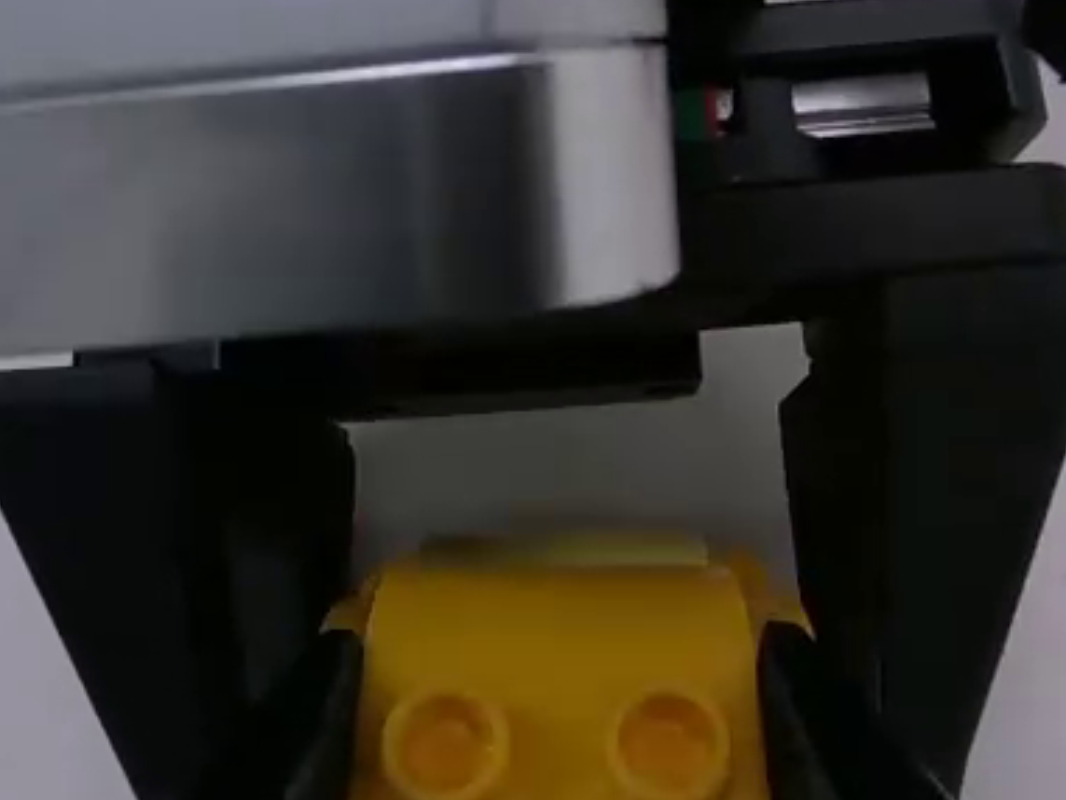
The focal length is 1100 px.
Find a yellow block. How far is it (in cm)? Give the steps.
Position in the image: (558, 793)
Edges: (359, 749), (762, 749)
Apparent span = 762 - 359 = 403 px
Actual span: about 3.2 cm
Depth = focal length * actual span / apparent span = 1100 * 3.2 / 403 = 8.7 cm
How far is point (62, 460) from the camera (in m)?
0.097
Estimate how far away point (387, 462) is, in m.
0.170
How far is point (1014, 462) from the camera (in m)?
0.096
